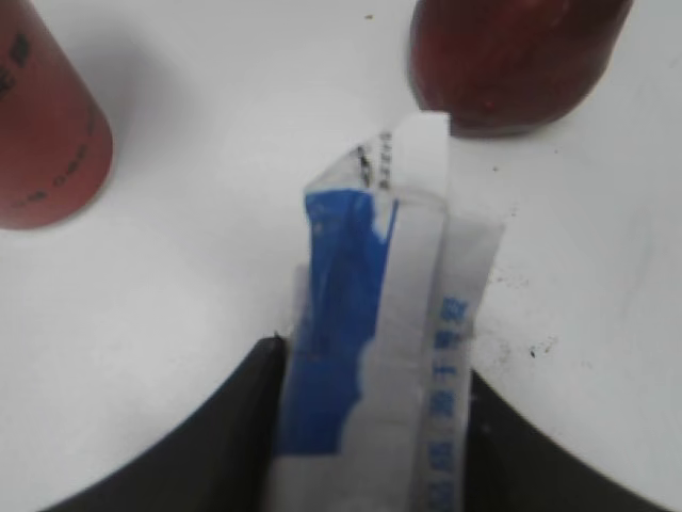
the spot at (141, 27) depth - 20 cm.
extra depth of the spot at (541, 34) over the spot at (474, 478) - 8 cm.
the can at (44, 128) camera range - 14 cm.
